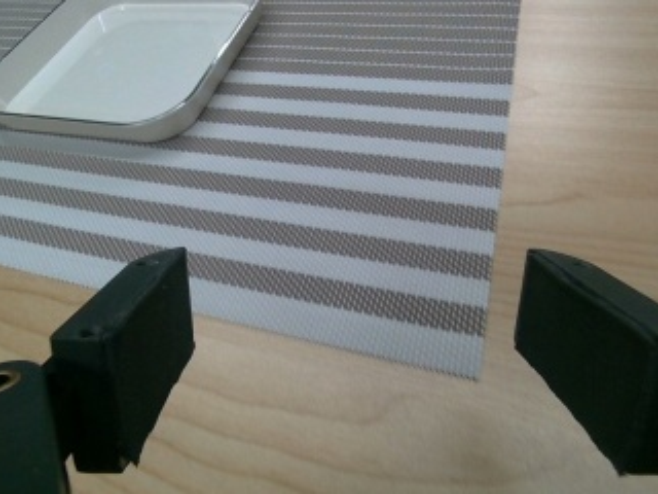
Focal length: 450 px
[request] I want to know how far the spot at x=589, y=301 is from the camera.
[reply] 7.4 cm
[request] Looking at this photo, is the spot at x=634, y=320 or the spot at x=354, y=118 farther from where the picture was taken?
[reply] the spot at x=354, y=118
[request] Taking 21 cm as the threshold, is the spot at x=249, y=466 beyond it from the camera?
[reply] no
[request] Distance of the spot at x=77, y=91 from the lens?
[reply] 27.4 cm
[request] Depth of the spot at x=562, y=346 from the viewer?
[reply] 8.1 cm
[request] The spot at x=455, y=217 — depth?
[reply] 18.2 cm
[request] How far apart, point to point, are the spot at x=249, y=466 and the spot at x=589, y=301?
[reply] 11.3 cm
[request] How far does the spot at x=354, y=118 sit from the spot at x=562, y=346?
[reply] 16.7 cm
